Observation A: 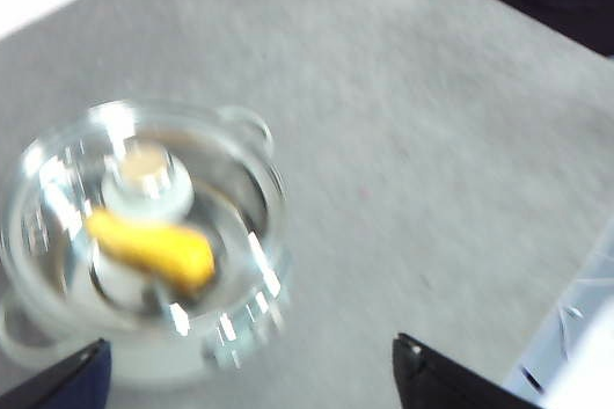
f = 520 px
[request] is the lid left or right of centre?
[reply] Left
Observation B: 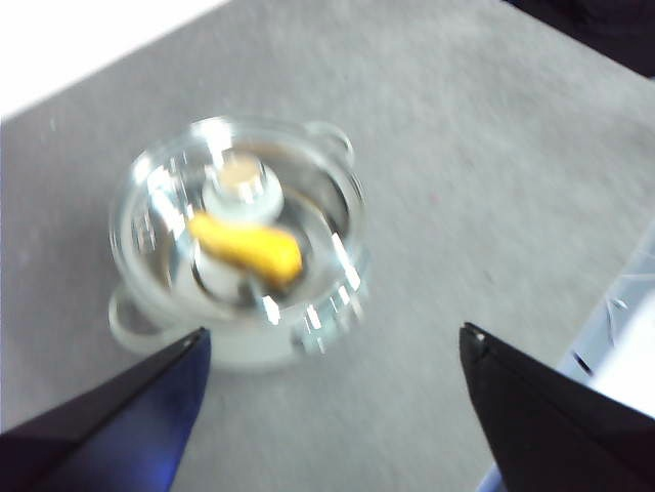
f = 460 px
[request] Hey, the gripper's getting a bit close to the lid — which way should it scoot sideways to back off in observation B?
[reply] Right
